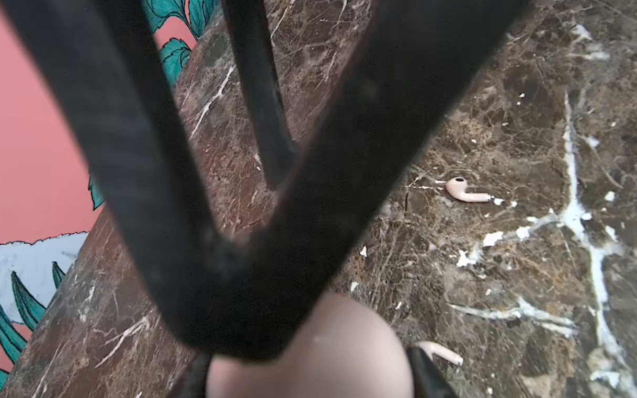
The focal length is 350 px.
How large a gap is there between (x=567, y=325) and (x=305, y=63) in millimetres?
379

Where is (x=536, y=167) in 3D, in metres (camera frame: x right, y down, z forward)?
(0.165, -0.024, 0.271)

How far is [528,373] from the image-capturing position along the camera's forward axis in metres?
0.227

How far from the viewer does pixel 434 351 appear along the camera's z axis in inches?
9.90

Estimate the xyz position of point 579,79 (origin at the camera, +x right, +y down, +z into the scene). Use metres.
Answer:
(0.210, -0.091, 0.282)

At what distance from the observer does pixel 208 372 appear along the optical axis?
0.293 ft

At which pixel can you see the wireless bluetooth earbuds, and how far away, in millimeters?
[458, 191], 286 millimeters

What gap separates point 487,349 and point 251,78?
0.747ft

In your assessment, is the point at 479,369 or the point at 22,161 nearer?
the point at 479,369

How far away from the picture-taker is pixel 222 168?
0.450 m

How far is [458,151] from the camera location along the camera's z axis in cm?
30.7

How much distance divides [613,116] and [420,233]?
0.160m

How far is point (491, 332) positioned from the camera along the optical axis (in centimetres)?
24.4

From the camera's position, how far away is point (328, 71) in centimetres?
43.4

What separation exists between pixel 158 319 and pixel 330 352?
0.374m

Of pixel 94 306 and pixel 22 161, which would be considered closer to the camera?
pixel 94 306

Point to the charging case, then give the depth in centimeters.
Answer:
[309, 384], 7.6 centimeters

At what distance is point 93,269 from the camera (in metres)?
0.489

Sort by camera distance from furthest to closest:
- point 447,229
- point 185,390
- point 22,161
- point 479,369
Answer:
point 22,161 → point 447,229 → point 479,369 → point 185,390
